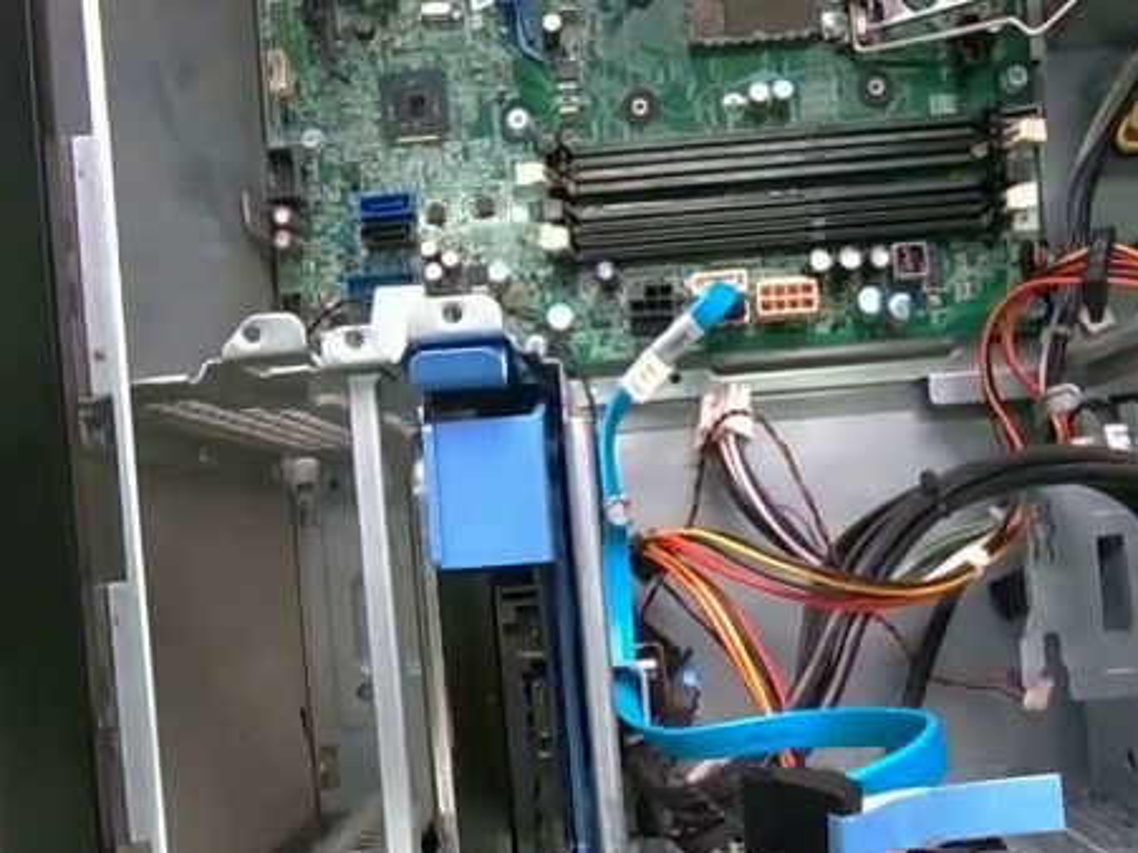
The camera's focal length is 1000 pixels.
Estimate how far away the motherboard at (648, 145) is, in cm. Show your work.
Real size ≈ 23.2 cm
Endpoints: (268, 145), (1010, 145)
Apparent size = 1010 - 268 = 742 px
Depth = focal length · real size / apparent size = 1000 · 23.2 / 742 = 31.3 cm
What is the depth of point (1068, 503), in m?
0.273
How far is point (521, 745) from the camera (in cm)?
18.2
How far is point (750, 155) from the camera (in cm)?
31.2
